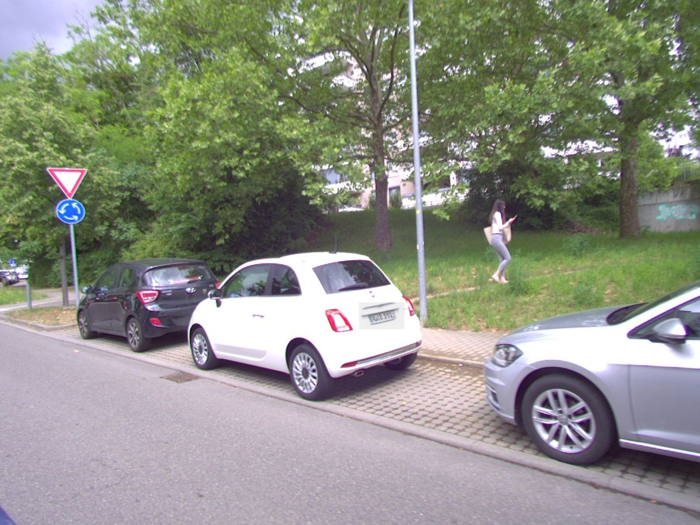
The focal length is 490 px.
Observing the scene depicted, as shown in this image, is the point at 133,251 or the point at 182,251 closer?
the point at 182,251

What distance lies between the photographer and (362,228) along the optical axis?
922 inches

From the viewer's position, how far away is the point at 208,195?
53.6 feet

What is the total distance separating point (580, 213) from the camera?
83.6 ft

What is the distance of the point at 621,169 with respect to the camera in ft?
54.0

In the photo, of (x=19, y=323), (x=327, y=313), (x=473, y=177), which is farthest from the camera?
(x=473, y=177)

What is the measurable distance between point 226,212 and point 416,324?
12.1m

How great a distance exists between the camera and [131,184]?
20.6 m

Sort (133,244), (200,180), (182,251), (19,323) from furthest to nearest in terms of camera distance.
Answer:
(133,244) → (182,251) → (200,180) → (19,323)

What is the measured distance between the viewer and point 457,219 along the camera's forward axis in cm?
2569

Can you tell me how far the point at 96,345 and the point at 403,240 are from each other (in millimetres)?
13699

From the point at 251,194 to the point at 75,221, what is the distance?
5.58m

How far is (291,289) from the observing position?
5.27 meters

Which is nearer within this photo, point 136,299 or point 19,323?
point 136,299

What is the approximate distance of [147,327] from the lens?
7903 mm

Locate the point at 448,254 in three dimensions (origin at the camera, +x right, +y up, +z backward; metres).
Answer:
(3.31, 0.24, -16.08)

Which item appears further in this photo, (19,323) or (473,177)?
(473,177)

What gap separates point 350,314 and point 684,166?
92.6ft

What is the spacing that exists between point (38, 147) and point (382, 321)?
11547 millimetres

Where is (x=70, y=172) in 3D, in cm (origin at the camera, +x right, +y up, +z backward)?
(-693, 218, -1230)

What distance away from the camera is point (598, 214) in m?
25.0

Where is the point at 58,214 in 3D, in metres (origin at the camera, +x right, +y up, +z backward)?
(-7.12, 1.14, -12.13)

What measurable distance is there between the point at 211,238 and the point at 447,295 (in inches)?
502
